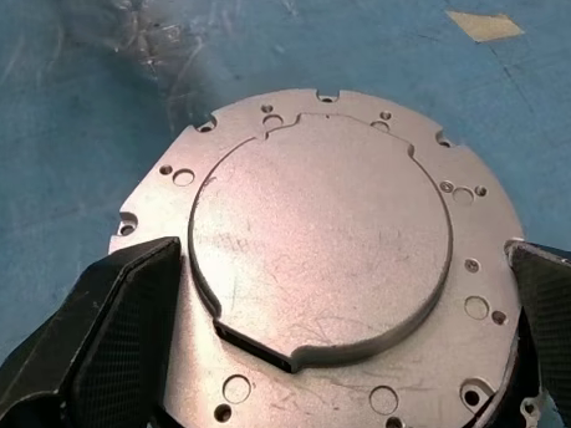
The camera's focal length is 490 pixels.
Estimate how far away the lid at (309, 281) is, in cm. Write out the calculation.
Physical size ≈ 6.4 cm
Endpoints: (182, 278), (515, 288)
Apparent size = √((515 - 182)² + (288 - 278)²) = 333 px
Distance = focal length × physical size / apparent size = 490 × 6.4 / 333 = 9.4 cm
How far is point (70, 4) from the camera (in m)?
0.248
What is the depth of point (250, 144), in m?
0.108
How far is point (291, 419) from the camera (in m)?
0.078
